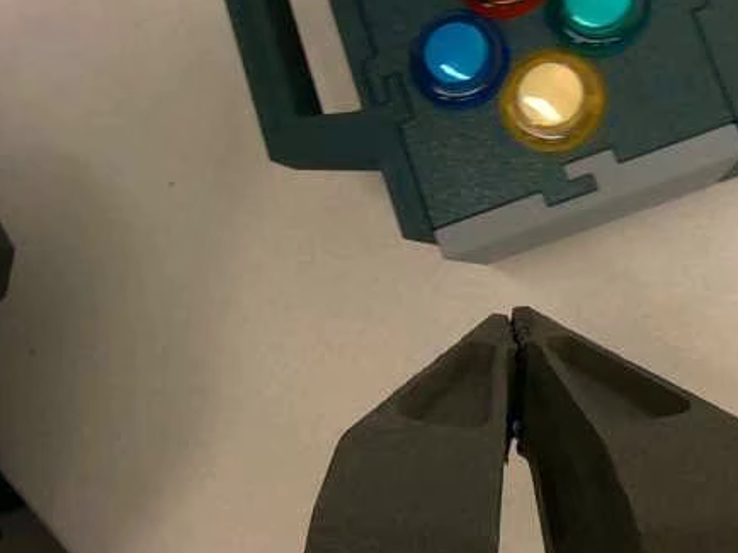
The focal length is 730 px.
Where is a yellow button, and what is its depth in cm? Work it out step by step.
Position in the image: (551, 97)
Opposite edges: (500, 101), (604, 101)
Size in the image = 604 - 500 = 104 px
Physical size ≈ 3.2 cm
Distance from the camera = focal length * physical size / size in the image = 730 * 3.2 / 104 = 22.5 cm
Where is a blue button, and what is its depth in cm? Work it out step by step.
Position in the image: (461, 57)
Opposite edges: (414, 58), (507, 58)
Size in the image = 507 - 414 = 93 px
Physical size ≈ 2.9 cm
Distance from the camera = focal length * physical size / size in the image = 730 * 2.9 / 93 = 22.8 cm
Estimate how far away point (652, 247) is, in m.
0.297
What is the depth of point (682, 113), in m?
0.219
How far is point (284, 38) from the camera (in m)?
0.255
